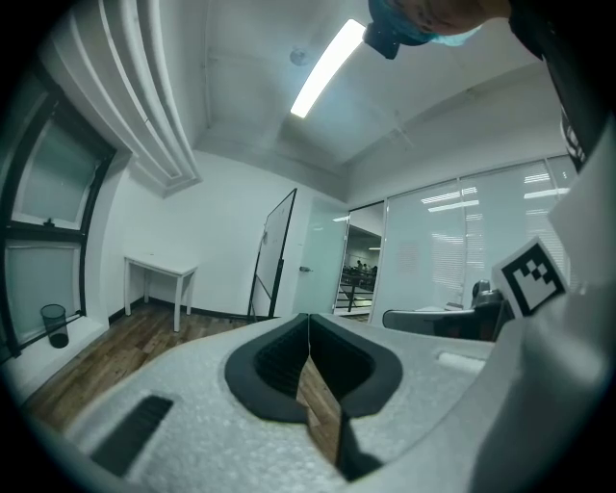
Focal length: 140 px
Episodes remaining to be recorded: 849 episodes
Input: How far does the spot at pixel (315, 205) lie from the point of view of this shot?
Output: The spot at pixel (315, 205) sits 2.74 m from the camera.
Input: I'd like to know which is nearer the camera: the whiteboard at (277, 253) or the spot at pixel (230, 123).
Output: Between the whiteboard at (277, 253) and the spot at pixel (230, 123), the lens is nearest to the whiteboard at (277, 253).
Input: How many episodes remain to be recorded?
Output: There are 849 episodes remaining to be recorded.
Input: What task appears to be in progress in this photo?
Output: Gripping a wooden-looking piece
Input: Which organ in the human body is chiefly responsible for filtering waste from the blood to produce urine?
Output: The kidney is chiefly responsible for filtering waste from the blood to produce urine.
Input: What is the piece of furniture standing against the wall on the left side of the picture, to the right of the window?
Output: A small white table
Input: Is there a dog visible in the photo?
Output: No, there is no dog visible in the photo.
